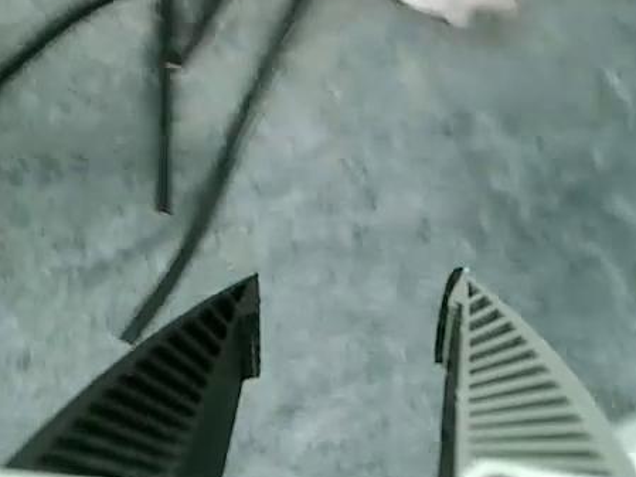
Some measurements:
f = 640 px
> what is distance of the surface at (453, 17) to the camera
Around 19.6 cm
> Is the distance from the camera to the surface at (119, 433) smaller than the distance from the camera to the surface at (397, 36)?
Yes
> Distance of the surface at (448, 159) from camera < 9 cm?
No
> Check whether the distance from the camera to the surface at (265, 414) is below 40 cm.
Yes
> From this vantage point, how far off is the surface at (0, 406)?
Around 20.3 cm
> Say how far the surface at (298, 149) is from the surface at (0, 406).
Around 12.5 cm
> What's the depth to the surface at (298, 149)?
Around 19.8 cm
